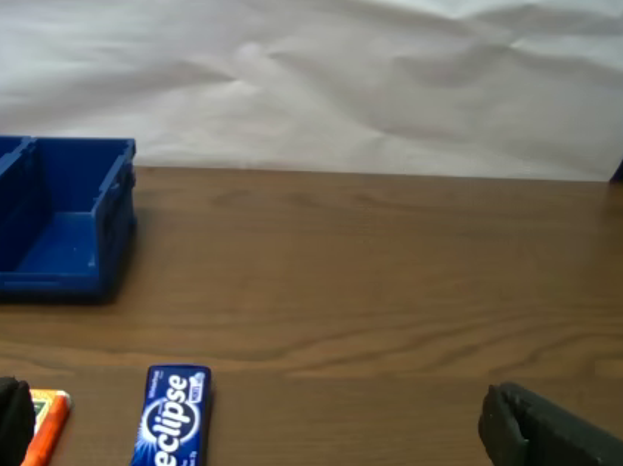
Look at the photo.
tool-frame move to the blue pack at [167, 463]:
Left 1.9 in, down 5.4 in, forward 3.2 in
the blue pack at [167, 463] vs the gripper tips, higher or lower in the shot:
Lower
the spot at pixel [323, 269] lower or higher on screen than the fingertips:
Higher
